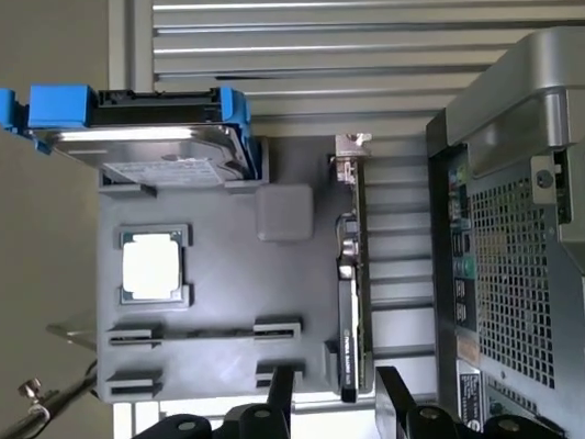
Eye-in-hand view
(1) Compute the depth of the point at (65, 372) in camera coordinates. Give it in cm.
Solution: 118.2
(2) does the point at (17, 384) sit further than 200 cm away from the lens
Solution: no
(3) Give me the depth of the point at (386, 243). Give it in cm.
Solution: 36.1
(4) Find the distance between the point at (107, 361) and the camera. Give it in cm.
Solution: 33.9
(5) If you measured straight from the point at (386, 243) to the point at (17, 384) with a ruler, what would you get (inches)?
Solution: 48.8
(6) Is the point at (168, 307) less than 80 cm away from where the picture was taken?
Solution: yes
